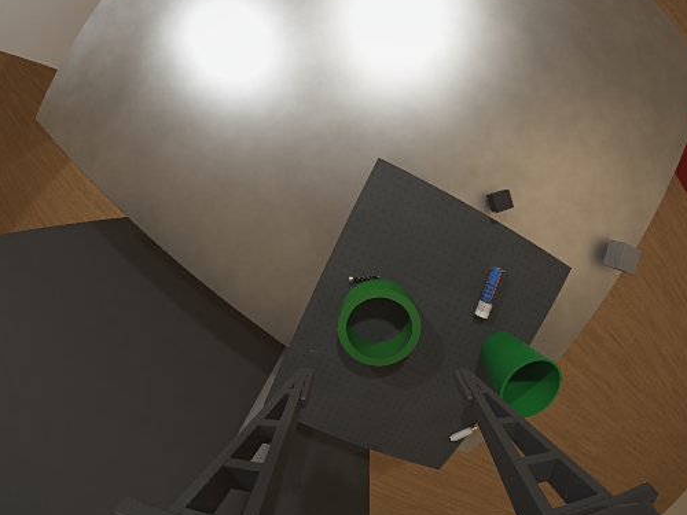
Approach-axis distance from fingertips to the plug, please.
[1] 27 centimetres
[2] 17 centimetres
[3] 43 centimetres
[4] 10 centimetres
1
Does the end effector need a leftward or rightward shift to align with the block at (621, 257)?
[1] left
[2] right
2
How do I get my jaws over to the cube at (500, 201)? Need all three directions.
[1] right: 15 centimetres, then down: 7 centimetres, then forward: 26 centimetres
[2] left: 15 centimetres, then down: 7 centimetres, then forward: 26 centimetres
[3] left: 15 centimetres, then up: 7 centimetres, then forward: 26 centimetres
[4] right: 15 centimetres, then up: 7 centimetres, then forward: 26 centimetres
4
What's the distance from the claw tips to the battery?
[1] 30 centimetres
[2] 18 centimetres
1
